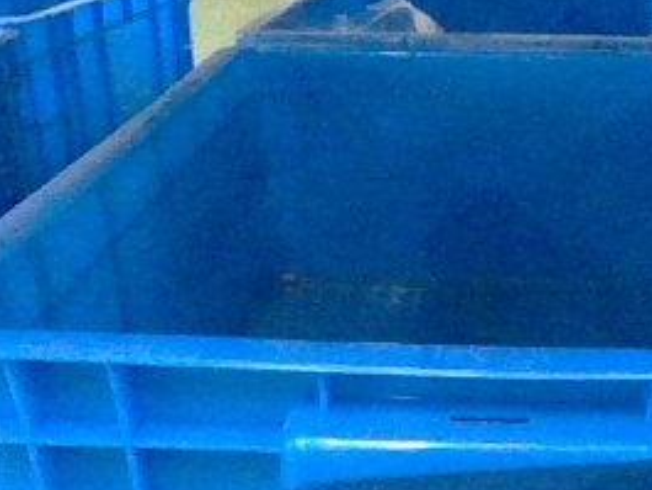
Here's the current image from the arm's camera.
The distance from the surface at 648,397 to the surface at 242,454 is 11 centimetres.
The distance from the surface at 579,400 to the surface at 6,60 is 58 centimetres.
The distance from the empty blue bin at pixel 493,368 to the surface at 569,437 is 3 centimetres.
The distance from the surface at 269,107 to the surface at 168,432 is 42 centimetres.
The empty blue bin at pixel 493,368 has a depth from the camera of 24 centimetres.
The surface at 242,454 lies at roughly 27 centimetres from the camera.
